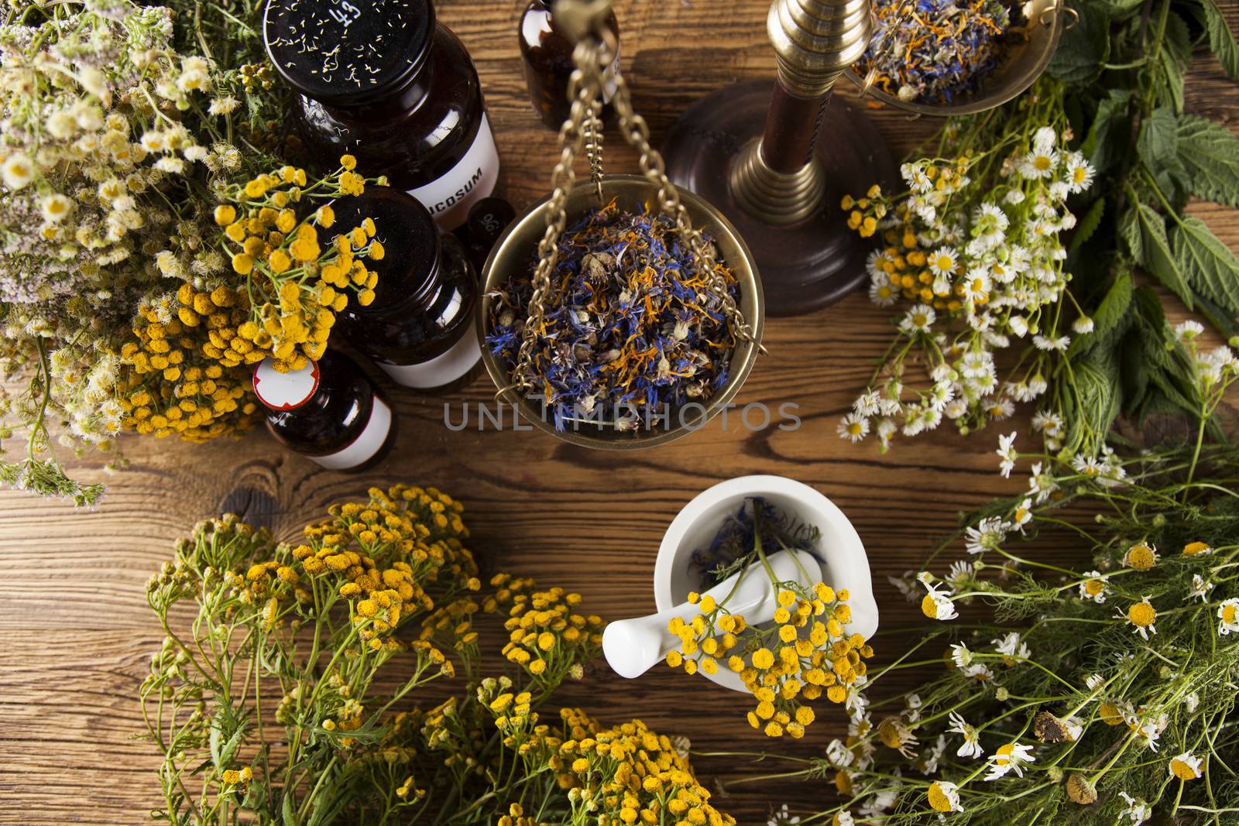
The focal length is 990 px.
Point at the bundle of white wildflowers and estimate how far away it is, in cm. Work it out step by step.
Pixel: (970, 278)
Edges: (921, 431), (1034, 104)
Size in pixels = sqrt((1034 - 921)^2 + (431 - 104)^2) = 346 px
True size: about 18.4 cm
Depth = focal length * true size / size in pixels = 990 * 18.4 / 346 = 52.6 cm
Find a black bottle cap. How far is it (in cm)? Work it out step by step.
Pixel: (396, 241)
Edges: (373, 186), (412, 296)
Size in pixels = sqrt((412 - 373)^2 + (296 - 186)^2) = 117 px
True size: about 5.2 cm
Depth = focal length * true size / size in pixels = 990 * 5.2 / 117 = 44.0 cm
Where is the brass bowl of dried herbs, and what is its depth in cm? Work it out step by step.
Pixel: (621, 318)
Edges: (485, 286), (757, 351)
Size in pixels = sqrt((757 - 485)^2 + (351 - 286)^2) = 280 px
True size: about 13.1 cm
Depth = focal length * true size / size in pixels = 990 * 13.1 / 280 = 46.3 cm
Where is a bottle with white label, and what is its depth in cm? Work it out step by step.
Pixel: (414, 296)
Edges: (382, 187), (439, 390)
Size in pixels = sqrt((439 - 382)^2 + (390 - 187)^2) = 211 px
True size: about 10.0 cm
Depth = focal length * true size / size in pixels = 990 * 10.0 / 211 = 46.9 cm
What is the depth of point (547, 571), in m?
0.542
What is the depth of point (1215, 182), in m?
0.523
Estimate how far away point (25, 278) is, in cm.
38.9
